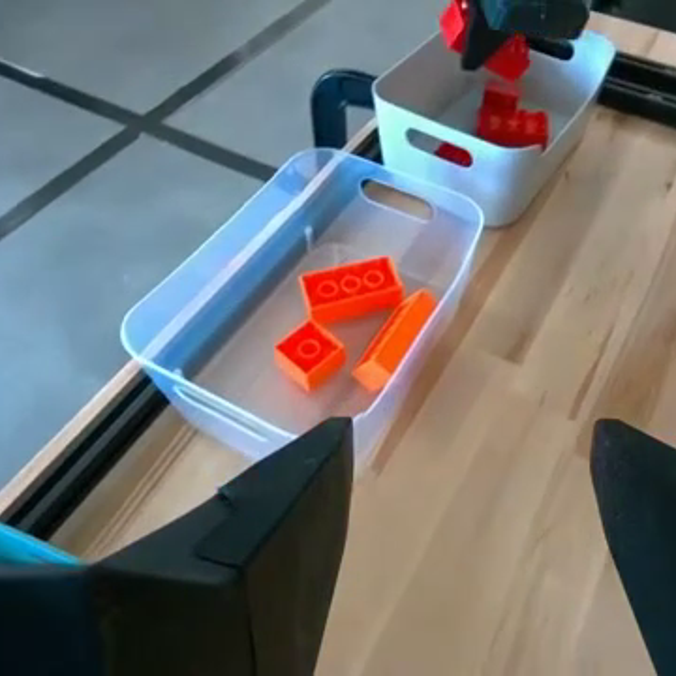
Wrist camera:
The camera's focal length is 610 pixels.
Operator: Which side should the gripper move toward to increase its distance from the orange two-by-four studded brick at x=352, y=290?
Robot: Right.
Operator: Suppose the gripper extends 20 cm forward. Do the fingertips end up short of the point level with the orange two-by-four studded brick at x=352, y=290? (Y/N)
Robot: Y.
